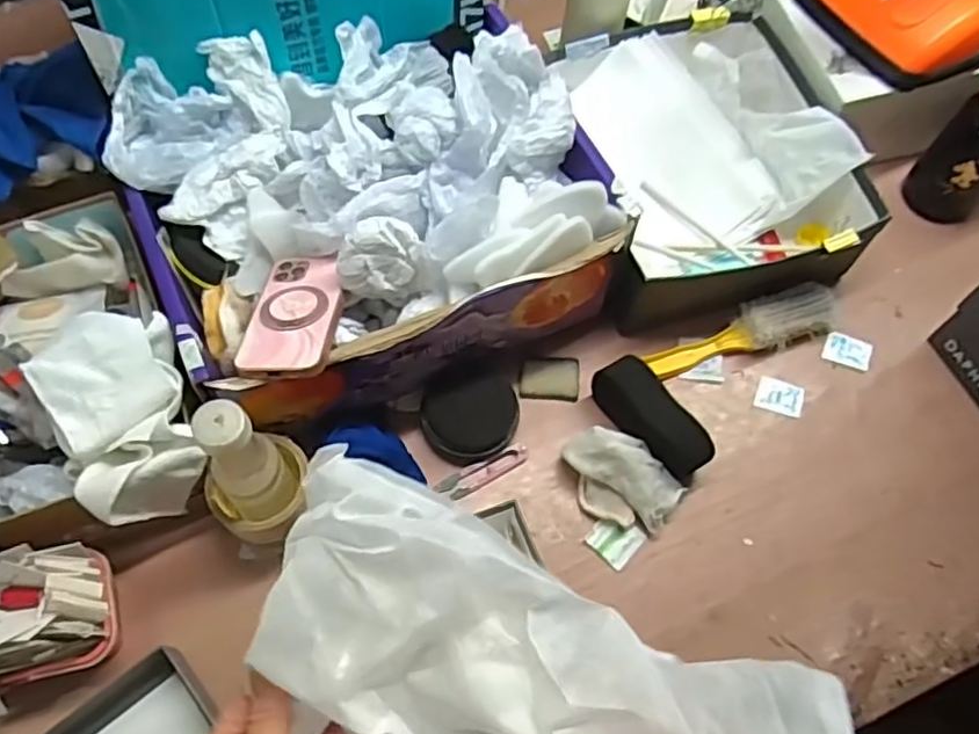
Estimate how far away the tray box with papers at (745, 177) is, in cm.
77.1
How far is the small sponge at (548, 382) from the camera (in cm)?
73.9
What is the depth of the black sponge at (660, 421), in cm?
69.1
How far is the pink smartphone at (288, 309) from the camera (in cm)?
62.0
